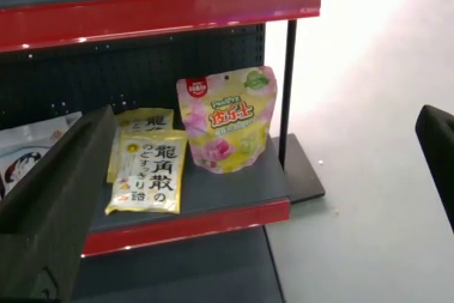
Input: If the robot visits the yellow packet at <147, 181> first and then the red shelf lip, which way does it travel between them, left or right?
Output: left
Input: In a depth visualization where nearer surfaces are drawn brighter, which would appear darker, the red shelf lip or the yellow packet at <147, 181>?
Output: the yellow packet
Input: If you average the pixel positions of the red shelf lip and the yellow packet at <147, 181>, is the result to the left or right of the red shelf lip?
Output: right
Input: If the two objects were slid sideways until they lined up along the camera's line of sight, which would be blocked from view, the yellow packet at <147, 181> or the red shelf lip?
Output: the yellow packet
